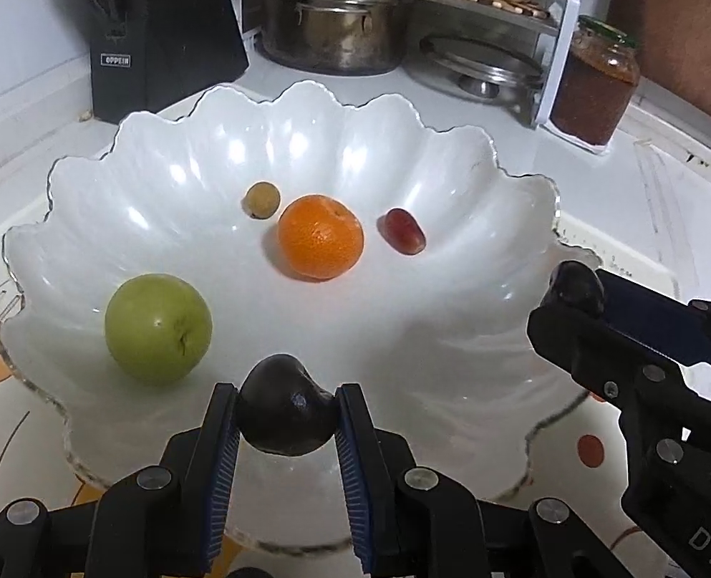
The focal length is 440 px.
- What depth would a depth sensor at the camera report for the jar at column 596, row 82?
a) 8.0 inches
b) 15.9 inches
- b) 15.9 inches
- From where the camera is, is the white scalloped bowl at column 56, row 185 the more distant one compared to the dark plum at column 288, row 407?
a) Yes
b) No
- a) Yes
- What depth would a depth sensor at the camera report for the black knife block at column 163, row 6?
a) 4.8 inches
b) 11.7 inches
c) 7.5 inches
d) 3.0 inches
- b) 11.7 inches
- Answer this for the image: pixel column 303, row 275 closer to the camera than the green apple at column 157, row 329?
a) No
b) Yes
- a) No
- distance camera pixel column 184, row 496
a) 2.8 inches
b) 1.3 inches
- a) 2.8 inches
